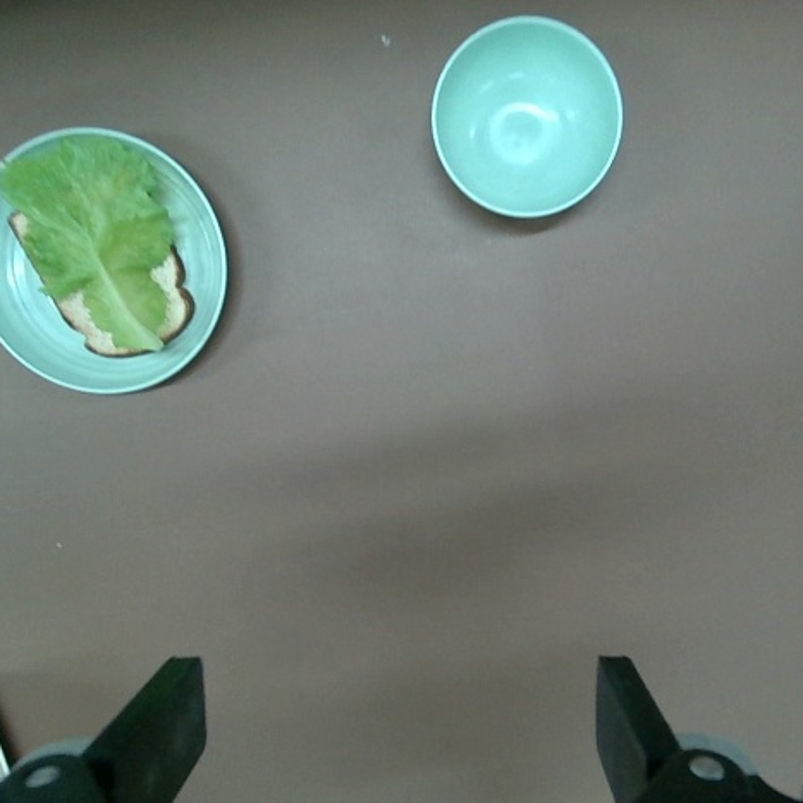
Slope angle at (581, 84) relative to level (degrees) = 53°
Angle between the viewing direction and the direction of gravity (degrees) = 8°
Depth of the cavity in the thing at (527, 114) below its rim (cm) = 4cm
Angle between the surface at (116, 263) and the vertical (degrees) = 67°
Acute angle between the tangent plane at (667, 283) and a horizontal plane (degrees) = 0°
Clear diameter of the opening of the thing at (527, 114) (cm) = 13cm
